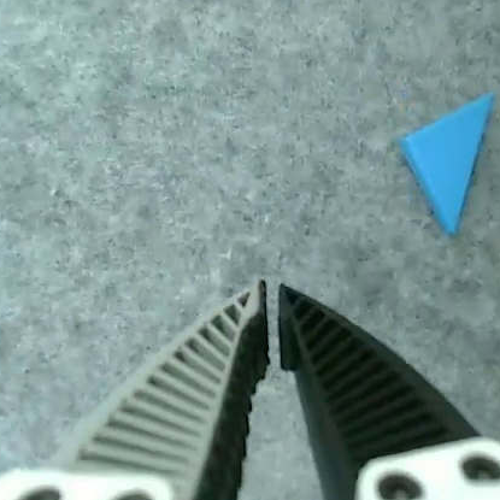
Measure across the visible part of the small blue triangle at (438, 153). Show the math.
True size ≈ 2.6 cm
Opposite edges: (398, 143), (475, 164)
Size in the image = √((475 - 398)² + (164 - 143)²) = 80 px
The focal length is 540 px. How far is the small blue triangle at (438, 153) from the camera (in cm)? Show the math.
Distance = focal length × true size / size in the image = 540 × 2.6 / 80 = 17.6 cm
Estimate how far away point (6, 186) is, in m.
0.173
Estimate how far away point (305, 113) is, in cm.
18.0
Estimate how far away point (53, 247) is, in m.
0.173
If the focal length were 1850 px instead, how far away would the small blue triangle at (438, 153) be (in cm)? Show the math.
Distance = focal length × true size / size in the image = 1850 × 2.6 / 80 = 60.1 cm
